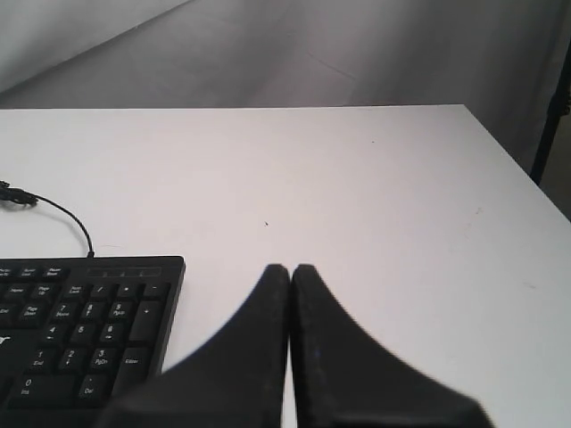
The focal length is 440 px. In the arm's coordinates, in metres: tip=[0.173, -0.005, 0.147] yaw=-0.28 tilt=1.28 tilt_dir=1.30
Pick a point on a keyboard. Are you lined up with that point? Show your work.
Keyboard: at (86, 323)
Spot straight below the gripper: below the image
Gap right in the image ≈ -0.139 m
Gap up in the image ≈ 0.116 m
Image right, in the arm's axes = (cos(yaw), sin(yaw)) = (cos(-0.28), sin(-0.28)) = (0.961, -0.276)
Image up, in the arm's axes = (-sin(yaw), cos(yaw)) = (0.276, 0.961)
Move = gap right * image right + gap up * image up = -0.139 * (0.961, -0.276) + 0.116 * (0.276, 0.961) = (-0.102, 0.150) m
New position = tip + move = (0.173, -0.005) + (-0.102, 0.150) = (0.071, 0.145) m
Length of the move = sqrt((-0.102)^2 + 0.150^2) = 0.181 m
Lined up (within 0.02 m)? 0.181 >= 0.02, so no
